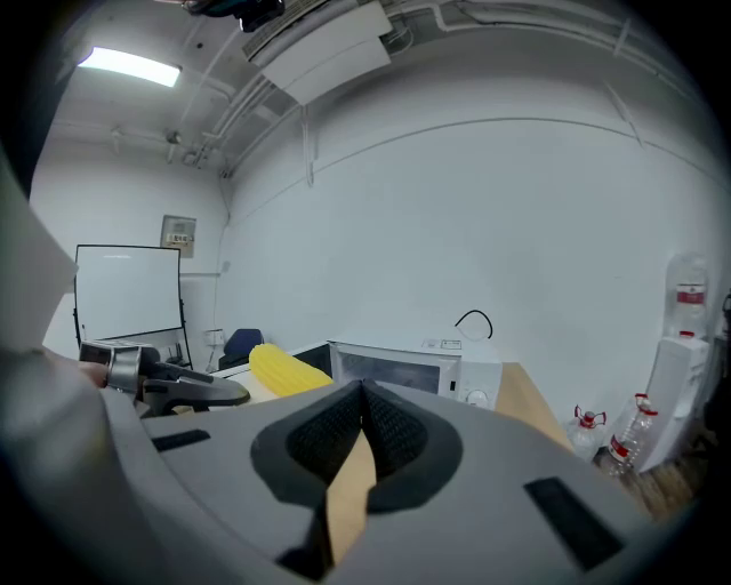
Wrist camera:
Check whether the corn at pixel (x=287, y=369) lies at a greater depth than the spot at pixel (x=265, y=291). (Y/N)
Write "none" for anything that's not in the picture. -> N
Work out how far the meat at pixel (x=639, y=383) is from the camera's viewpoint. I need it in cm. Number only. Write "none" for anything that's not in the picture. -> none
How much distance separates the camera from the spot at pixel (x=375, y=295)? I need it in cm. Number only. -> 96.9
